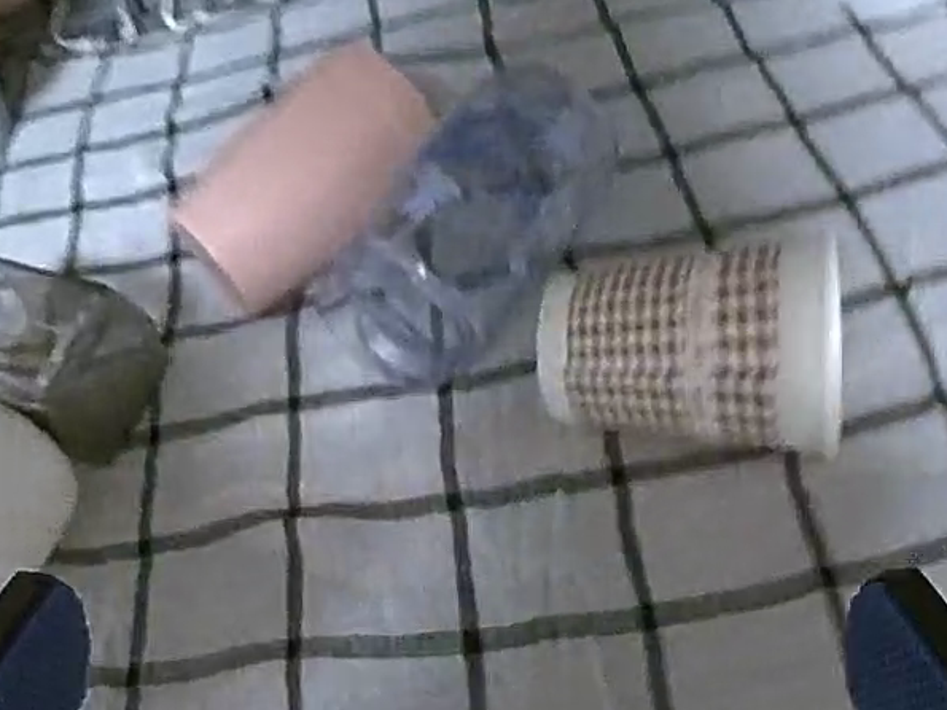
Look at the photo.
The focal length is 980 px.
the paper cup at (720, 349) breadth: 6 cm
the paper cup at (720, 349) camera distance: 28 cm
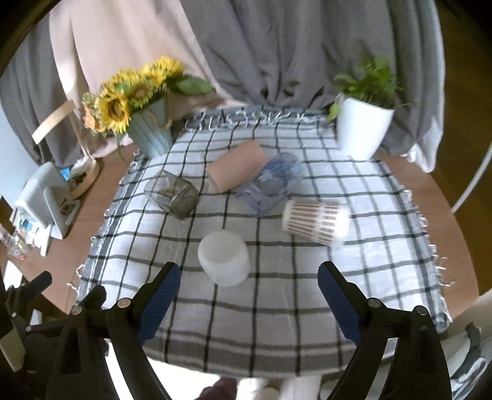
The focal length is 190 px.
the white cup at (223, 252) breadth: 6 cm
the white cup at (223, 252) camera distance: 22 cm
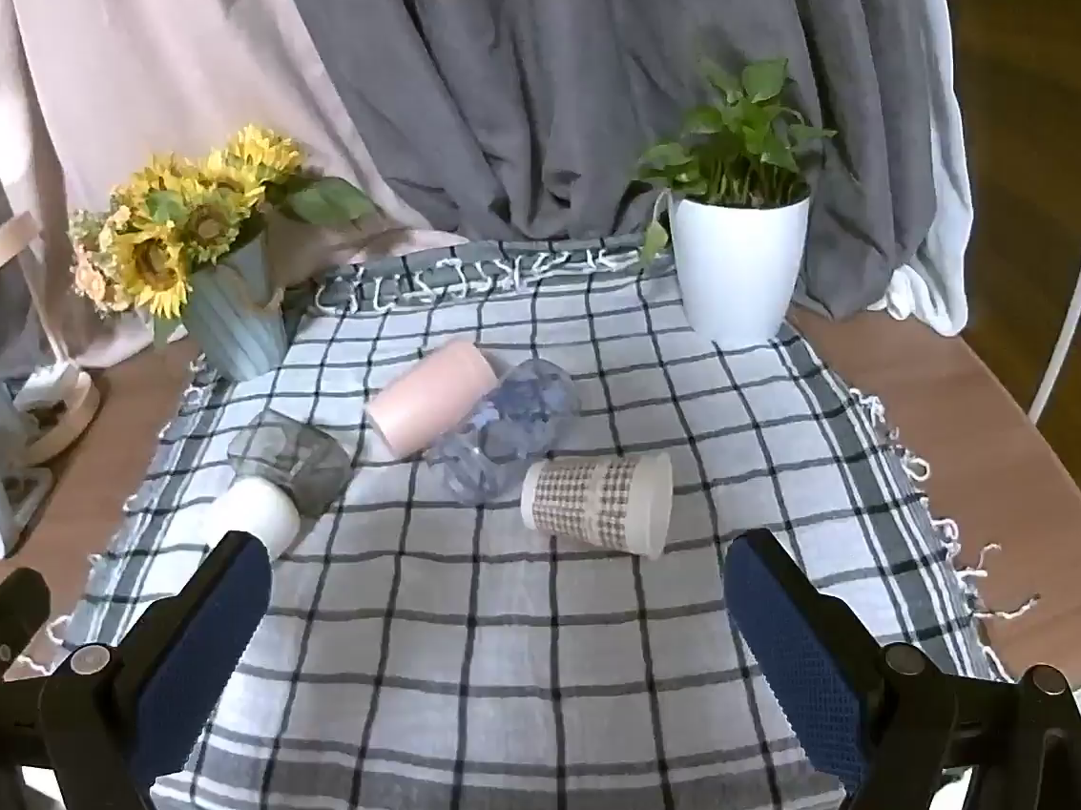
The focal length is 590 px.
the paper cup at (601, 500) camera distance: 36 cm
